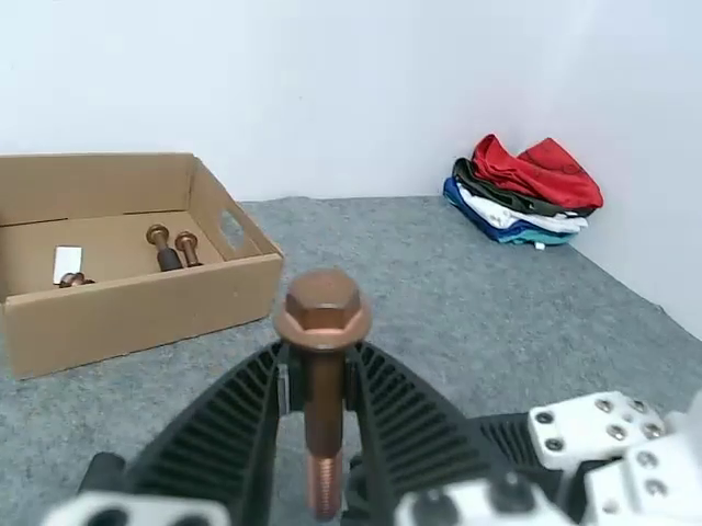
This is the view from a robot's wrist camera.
Is the point at [456, 123] less than 10 in from the camera? (yes/no)
no
What depth would a depth sensor at the camera report for the point at [441, 110] (inches)?
26.2
Checking: how far is the point at [538, 208] from the point at [482, 56] (inches)?
8.5
Depth to the point at [538, 208], please. Use inches.
26.8
